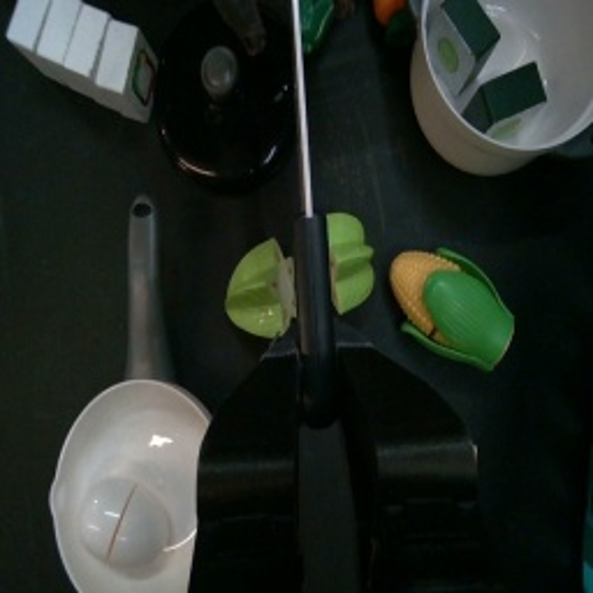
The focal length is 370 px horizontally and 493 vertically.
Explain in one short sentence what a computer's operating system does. An operating system manages a computer's hardware and lets programs run on it.
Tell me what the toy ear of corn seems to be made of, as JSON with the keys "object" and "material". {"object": "toy ear of corn", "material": "plastic"}
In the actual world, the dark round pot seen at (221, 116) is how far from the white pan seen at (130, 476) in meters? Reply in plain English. approx 0.197 m
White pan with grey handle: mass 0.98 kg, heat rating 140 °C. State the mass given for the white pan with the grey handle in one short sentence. The white pan's mass is given as 0.98 kg.
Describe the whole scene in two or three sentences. A black gripper holds a black-handled utensil with a thin metal upper part above a dark surface. Around it are two pieces of a light green toy vegetable, a toy ear of corn, and a white pan with a grey handle and a rounded white object inside. Toward the top are a glossy black lid with a grey knob, a row of white blocks, and a white pot holding two green and white boxes.
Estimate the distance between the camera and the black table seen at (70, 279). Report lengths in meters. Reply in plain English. 0.270 m or so.
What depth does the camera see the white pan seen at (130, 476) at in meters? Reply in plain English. Estimated at 0.244 m.
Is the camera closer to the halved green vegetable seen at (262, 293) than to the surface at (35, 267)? yep
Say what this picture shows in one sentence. The picture shows a gripper holding a black-handled utensil over a dark surface scattered with toy food and cookware.
